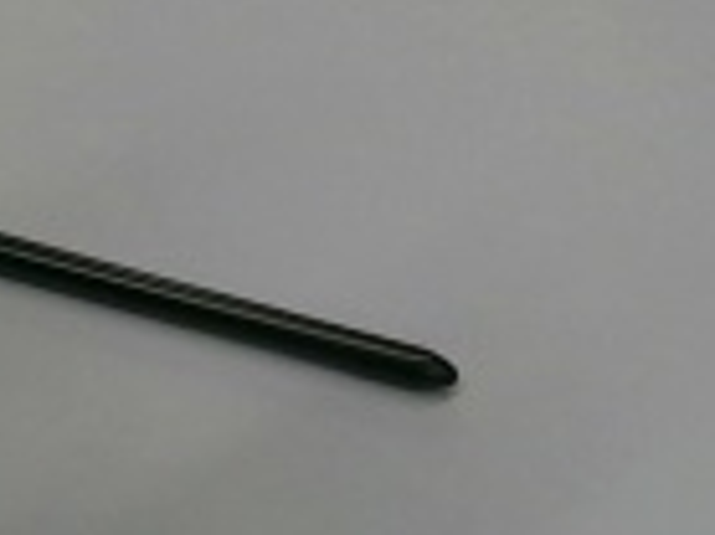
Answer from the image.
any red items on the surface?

No, none visible.

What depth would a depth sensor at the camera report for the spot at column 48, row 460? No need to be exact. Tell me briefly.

Somewhere near 19 cm.

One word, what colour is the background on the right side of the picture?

Grey

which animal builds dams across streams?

The beaver

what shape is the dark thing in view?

It's a long, thin, straight rod shape with a slanted, rounded tip.

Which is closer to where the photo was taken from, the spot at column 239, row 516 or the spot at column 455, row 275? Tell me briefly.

The spot at column 239, row 516, I think.

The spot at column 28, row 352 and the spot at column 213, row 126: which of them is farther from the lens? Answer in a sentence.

It would be the spot at column 213, row 126.

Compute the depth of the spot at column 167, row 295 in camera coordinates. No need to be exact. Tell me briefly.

Somewhere near 21 cm.

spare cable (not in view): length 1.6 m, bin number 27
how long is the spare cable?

The spare cable is 1.6 m long.

